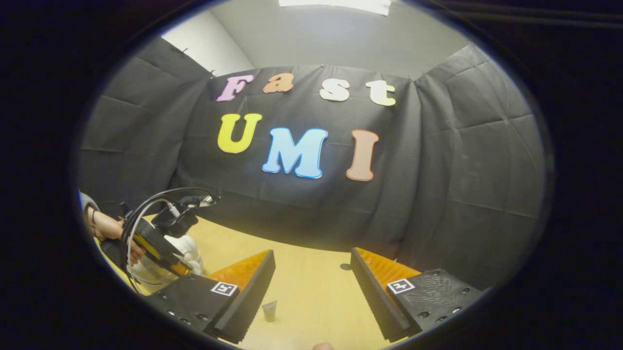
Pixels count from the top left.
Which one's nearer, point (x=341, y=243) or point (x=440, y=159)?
point (x=440, y=159)
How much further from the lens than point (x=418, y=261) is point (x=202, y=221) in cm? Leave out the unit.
16.1
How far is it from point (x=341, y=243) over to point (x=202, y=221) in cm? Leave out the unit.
77.2
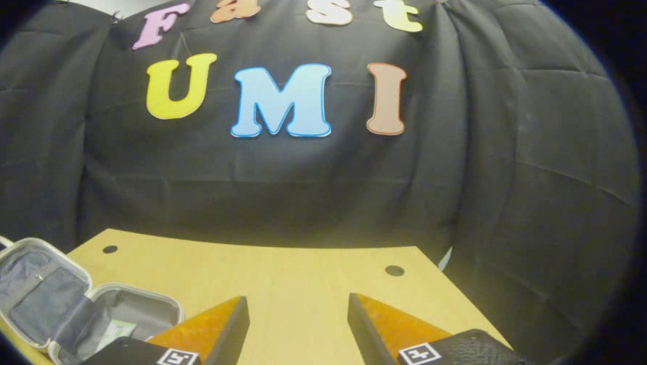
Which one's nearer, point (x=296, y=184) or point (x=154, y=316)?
point (x=154, y=316)
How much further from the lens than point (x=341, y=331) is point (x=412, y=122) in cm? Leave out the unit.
40.6
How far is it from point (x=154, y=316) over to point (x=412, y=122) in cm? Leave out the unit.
95.6
